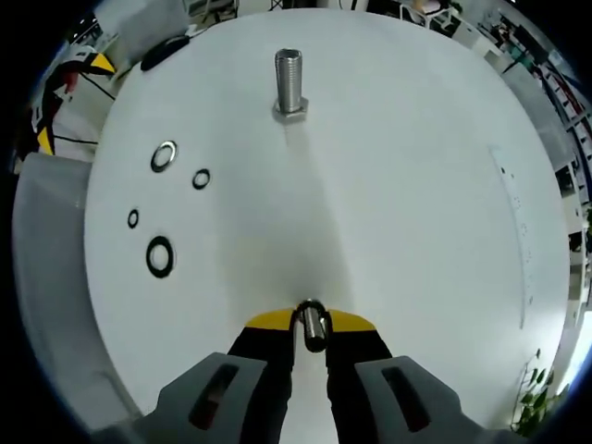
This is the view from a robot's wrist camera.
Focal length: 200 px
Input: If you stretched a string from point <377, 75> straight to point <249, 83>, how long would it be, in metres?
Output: Around 0.153 m
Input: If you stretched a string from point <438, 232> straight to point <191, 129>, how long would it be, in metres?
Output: Around 0.250 m
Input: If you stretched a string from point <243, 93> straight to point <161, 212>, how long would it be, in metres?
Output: Around 0.141 m
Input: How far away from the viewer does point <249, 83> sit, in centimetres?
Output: Around 16.6 cm
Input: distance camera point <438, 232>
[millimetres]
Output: Around 142 mm
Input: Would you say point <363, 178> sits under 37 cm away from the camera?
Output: Yes
